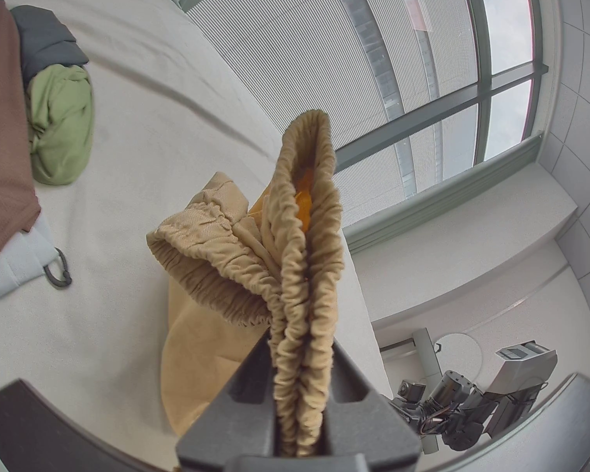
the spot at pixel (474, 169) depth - 1.457 m.
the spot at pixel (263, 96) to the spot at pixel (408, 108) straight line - 1.026 m.
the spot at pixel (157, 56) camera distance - 0.284 m.
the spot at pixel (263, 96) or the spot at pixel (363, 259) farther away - The spot at pixel (363, 259).
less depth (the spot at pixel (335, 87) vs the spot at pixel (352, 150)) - The spot at pixel (335, 87).
